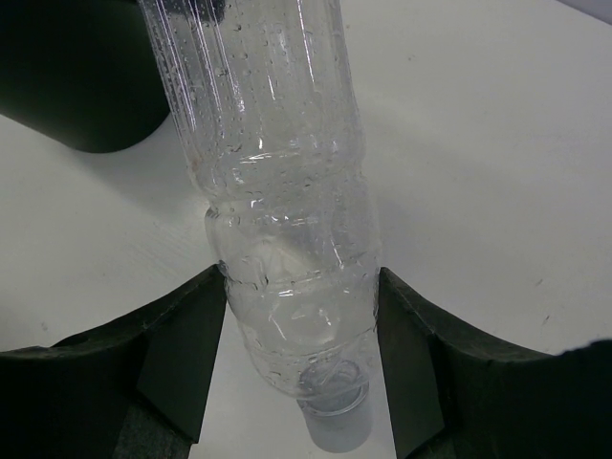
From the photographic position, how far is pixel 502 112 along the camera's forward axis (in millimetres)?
400

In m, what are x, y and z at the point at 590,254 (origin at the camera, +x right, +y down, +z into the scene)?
(0.275, 0.028, 0.370)

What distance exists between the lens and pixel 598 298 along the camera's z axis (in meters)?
0.363

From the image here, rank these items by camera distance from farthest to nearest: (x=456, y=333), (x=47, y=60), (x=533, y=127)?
(x=533, y=127) → (x=47, y=60) → (x=456, y=333)

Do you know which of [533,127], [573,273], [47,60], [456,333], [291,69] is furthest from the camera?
[533,127]

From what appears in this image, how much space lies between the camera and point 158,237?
404 millimetres

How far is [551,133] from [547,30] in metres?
0.121

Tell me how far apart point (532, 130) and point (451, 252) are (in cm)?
15.9

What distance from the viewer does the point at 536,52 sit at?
40.8 cm

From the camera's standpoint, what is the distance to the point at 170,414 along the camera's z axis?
0.096 metres

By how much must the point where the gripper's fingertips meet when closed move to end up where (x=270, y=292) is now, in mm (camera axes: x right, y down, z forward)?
(-14, 9, 15)

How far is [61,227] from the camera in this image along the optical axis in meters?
0.413

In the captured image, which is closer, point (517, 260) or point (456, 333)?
point (456, 333)

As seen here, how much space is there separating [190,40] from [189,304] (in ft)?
0.297

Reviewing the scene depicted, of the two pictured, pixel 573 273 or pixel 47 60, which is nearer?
pixel 47 60

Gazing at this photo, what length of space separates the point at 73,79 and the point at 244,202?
237 millimetres

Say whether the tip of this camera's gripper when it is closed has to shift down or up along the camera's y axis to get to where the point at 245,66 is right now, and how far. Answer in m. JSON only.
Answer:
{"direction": "up", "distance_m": 0.080}

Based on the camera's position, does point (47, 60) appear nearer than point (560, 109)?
Yes

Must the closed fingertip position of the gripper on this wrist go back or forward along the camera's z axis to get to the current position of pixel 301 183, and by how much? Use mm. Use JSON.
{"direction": "forward", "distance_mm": 20}

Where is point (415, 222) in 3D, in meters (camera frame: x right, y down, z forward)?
(0.104, -0.005, 0.387)

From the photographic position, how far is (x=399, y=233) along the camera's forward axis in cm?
38.6

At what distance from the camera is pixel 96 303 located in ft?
1.303

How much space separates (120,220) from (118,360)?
383 millimetres

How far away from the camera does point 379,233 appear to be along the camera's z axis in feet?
1.263

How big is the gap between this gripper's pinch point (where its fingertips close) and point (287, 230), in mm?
26

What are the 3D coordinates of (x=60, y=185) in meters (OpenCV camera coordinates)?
(-0.288, -0.047, 0.421)

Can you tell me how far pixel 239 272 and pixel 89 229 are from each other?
1.099 ft
